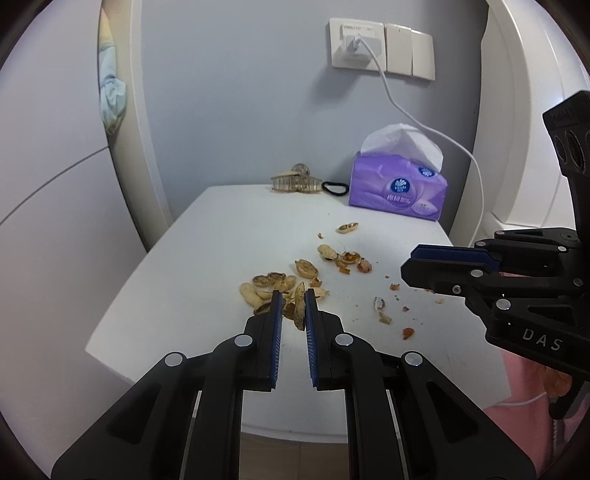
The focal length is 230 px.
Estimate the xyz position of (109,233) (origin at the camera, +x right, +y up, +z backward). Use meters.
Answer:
(-0.320, 0.012, -0.301)

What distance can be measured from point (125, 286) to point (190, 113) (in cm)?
29.3

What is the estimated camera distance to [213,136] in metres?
0.342

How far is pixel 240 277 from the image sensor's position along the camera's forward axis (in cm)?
20.7

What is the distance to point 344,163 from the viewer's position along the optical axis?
1.168ft

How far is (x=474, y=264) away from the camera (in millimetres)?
87

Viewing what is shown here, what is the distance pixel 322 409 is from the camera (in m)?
0.111

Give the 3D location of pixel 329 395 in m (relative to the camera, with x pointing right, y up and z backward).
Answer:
(0.024, -0.099, -0.118)

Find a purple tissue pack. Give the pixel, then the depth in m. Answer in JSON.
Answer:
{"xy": [396, 194], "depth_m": 0.268}

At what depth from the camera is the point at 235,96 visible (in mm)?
299

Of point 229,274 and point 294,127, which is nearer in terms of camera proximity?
point 229,274

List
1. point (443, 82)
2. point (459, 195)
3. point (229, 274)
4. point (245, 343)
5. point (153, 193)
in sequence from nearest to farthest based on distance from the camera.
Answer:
point (245, 343) → point (229, 274) → point (443, 82) → point (459, 195) → point (153, 193)

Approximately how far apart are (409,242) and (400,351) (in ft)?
0.456

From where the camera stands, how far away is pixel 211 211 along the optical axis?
12.32 inches

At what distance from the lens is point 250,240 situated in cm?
25.2

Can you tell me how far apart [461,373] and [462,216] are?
1.005 feet

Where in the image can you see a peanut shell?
(298, 308)

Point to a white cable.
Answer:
(471, 157)

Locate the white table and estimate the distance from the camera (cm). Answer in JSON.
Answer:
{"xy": [221, 236], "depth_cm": 26.1}

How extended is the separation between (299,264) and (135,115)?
0.380m

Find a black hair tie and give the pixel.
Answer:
[334, 188]

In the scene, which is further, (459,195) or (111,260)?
(459,195)
